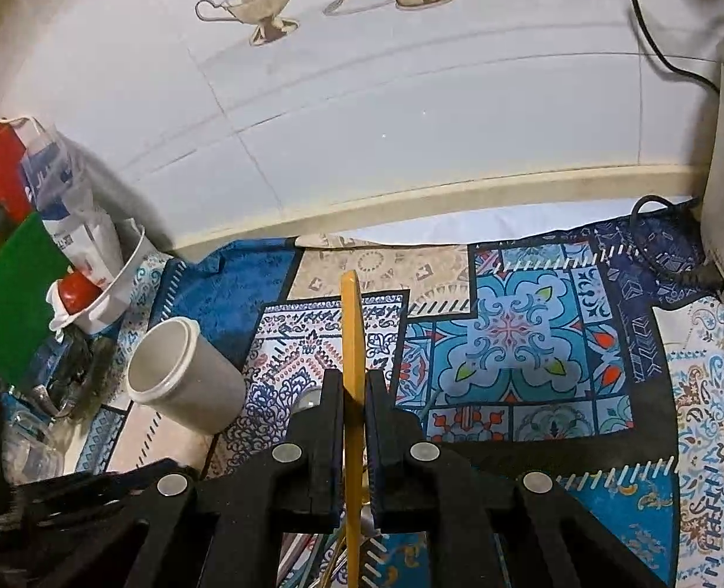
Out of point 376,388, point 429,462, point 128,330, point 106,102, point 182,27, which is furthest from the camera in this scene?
point 128,330

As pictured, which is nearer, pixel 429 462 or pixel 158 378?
pixel 429 462

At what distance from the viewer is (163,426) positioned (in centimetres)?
35.3

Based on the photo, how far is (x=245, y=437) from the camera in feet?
1.026

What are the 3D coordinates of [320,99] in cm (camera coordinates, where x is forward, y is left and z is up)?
(33.1, 4.0, 19.7)

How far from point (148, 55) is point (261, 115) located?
0.163 metres

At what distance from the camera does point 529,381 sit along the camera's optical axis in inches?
10.15

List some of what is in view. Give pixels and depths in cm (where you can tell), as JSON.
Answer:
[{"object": "green board", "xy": [3, 308]}, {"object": "thin yellow-orange stick", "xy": [351, 350], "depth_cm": 10.8}]

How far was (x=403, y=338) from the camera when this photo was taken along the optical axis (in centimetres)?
32.8

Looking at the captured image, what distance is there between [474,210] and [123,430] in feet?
1.658

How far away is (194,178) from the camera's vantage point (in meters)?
0.436

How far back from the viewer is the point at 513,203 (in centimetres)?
36.5

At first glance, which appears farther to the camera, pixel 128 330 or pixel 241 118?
pixel 128 330

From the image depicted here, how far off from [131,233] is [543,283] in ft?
1.791

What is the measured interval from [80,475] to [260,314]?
278 millimetres

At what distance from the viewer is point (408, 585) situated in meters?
0.188

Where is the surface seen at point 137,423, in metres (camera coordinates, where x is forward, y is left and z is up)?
(0.370, 0.278, -0.162)

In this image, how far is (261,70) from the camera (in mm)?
310
